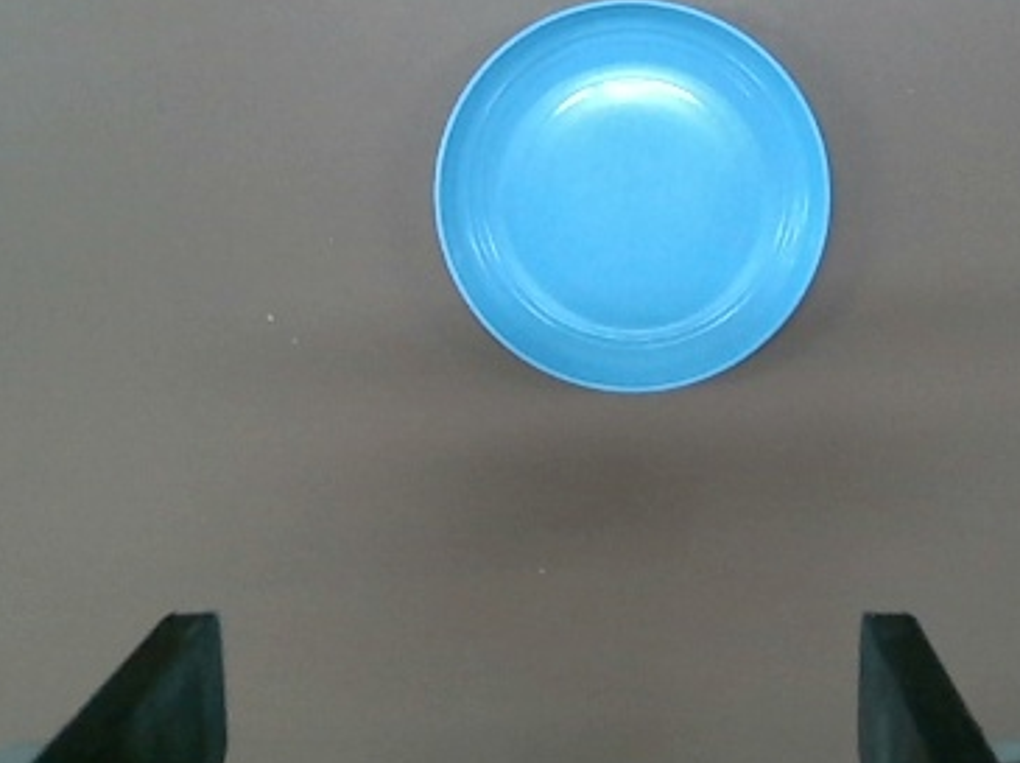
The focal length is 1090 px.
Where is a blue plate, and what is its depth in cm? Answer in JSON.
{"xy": [632, 194], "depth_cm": 56.1}
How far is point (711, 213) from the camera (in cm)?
56.0
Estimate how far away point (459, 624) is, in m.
0.603
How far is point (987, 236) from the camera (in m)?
0.562
